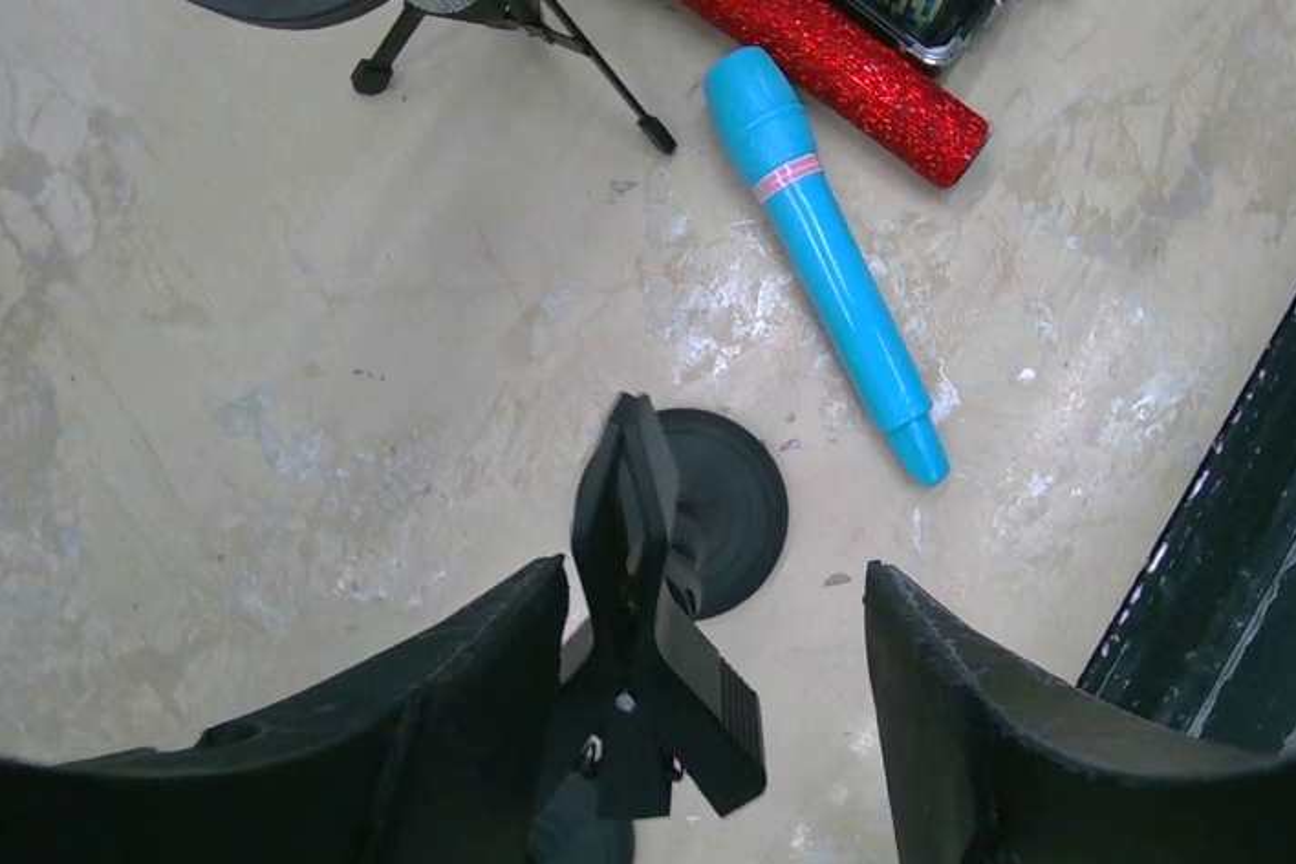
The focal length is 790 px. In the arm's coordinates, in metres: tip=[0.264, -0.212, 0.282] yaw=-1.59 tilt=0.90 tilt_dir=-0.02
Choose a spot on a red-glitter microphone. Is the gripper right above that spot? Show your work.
Red-glitter microphone: at (828, 54)
Spot straight below the gripper: (733, 521)
Gap right in the picture ≈ 0.045 m
Gap up in the picture ≈ 0.231 m
Picture right, in the arm's axes = (cos(yaw), sin(yaw)) = (cos(-1.59), sin(-1.59)) = (-0.019, -1.000)
Picture up, in the arm's axes = (-sin(yaw), cos(yaw)) = (1.000, -0.019)
Move = gap right · picture right + gap up · picture up = 0.045 · (-0.019, -1.000) + 0.231 · (1.000, -0.019) = (0.230, -0.049) m
Target = tip + move = (0.264, -0.212) + (0.230, -0.049) = (0.494, -0.261) m
Length of the move = √(0.230² + (-0.049)²) = 0.235 m
Lined up (within 0.02 m)? 0.235 ≥ 0.02, so no
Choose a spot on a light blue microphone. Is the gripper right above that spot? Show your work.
Light blue microphone: at (758, 110)
Spot straight below the gripper: (733, 521)
Gap right in the picture ≈ 0.011 m
Gap up in the picture ≈ 0.198 m
Picture right, in the arm's axes = (cos(yaw), sin(yaw)) = (cos(-1.59), sin(-1.59)) = (-0.019, -1.000)
Picture up, in the arm's axes = (-sin(yaw), cos(yaw)) = (1.000, -0.019)
Move = gap right · picture right + gap up · picture up = 0.011 · (-0.019, -1.000) + 0.198 · (1.000, -0.019) = (0.198, -0.015) m
Target = tip + move = (0.264, -0.212) + (0.198, -0.015) = (0.462, -0.227) m
Length of the move = √(0.198² + (-0.015)²) = 0.199 m
Lined up (within 0.02 m)? 0.199 ≥ 0.02, so no
